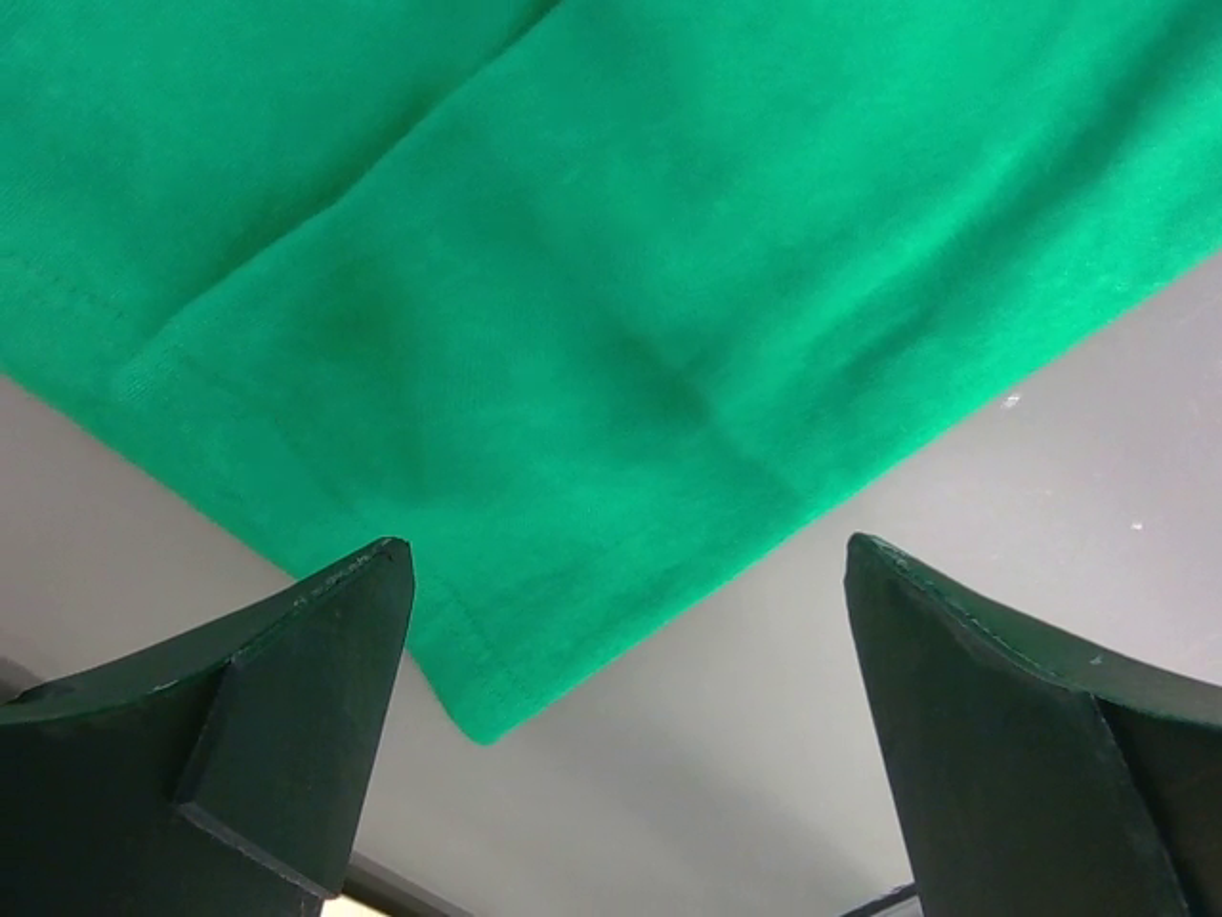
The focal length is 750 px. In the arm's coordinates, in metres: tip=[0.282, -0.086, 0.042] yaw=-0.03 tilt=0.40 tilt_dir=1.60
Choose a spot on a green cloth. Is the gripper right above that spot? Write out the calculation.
Green cloth: at (569, 295)
Going straight down, the gripper lands at: (629, 496)
Gap right in the image ≈ -0.011 m
Gap up in the image ≈ 0.047 m
Image right, in the arm's axes = (cos(yaw), sin(yaw)) = (cos(-0.03), sin(-0.03)) = (1.000, -0.030)
Image up, in the arm's axes = (-sin(yaw), cos(yaw)) = (0.030, 1.000)
Move = gap right × image right + gap up × image up = -0.011 × (1.000, -0.030) + 0.047 × (0.030, 1.000) = (-0.010, 0.047) m
New position = tip + move = (0.282, -0.086) + (-0.010, 0.047) = (0.272, -0.039) m
Length of the move = √((-0.010)² + 0.047²) = 0.048 m
Lined up (within 0.02 m)? 0.048 ≥ 0.02, so no
